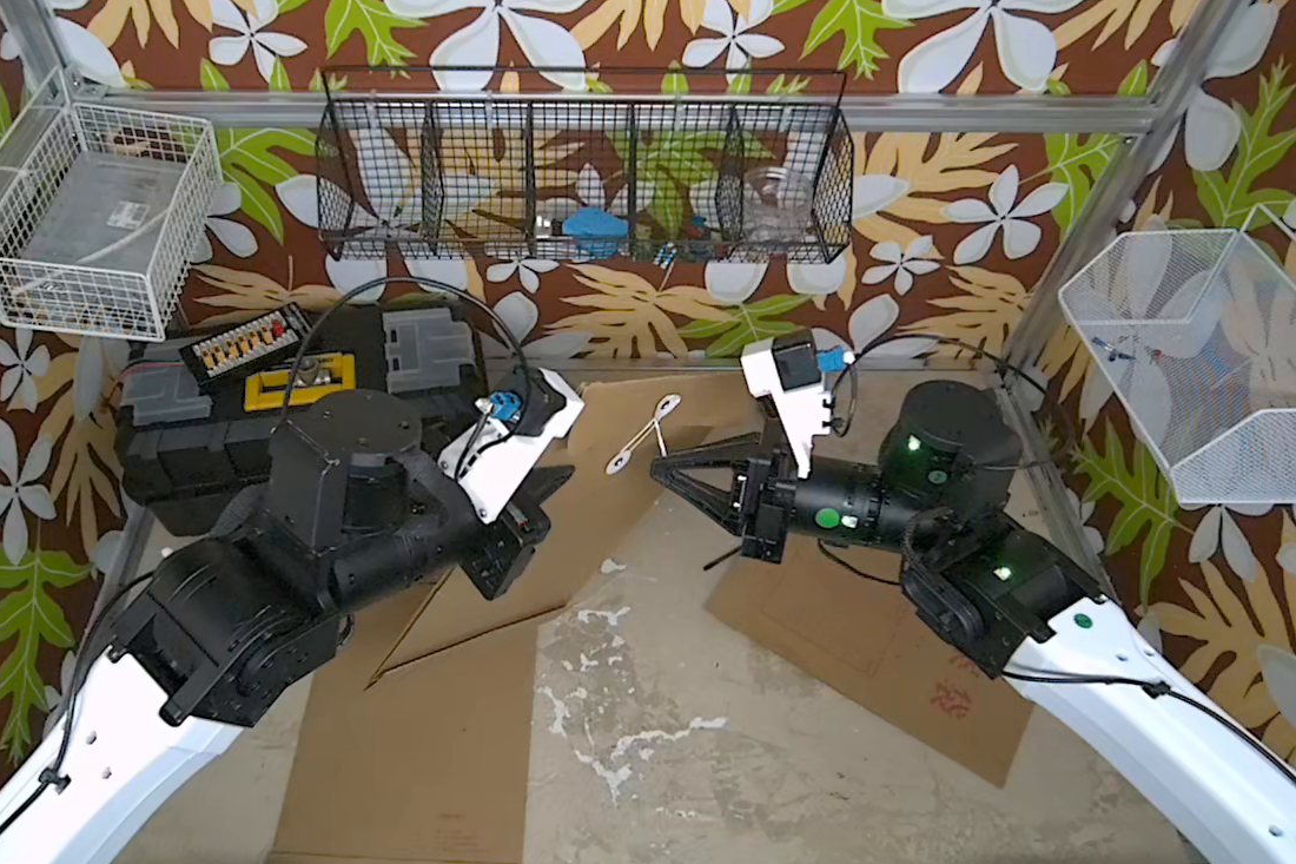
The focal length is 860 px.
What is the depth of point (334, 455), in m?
0.403
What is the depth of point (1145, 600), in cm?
100.2
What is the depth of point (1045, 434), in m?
1.209
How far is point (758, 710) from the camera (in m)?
0.919
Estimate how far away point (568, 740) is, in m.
0.898
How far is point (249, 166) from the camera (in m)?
1.020
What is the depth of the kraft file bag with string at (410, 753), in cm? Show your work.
Endpoints: (292, 744), (529, 762)
Actual size ≈ 24.7 cm
Apparent size = √((529 − 292)² + (762 − 744)²) = 238 px
Distance from the camera = focal length × actual size ÷ apparent size = 860 × 24.7 ÷ 238 = 89.3 cm
